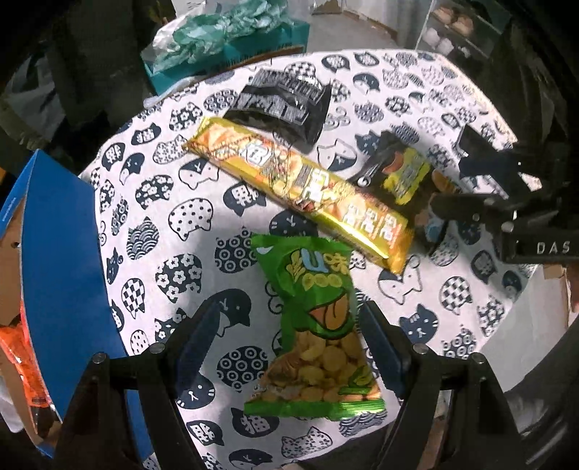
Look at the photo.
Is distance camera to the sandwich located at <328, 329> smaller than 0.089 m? sandwich not found
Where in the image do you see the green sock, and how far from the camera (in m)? no green sock in view
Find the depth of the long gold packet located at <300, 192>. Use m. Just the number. 0.164
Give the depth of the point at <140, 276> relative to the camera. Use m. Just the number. 0.160
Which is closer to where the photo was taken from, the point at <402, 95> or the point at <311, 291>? point at <311, 291>
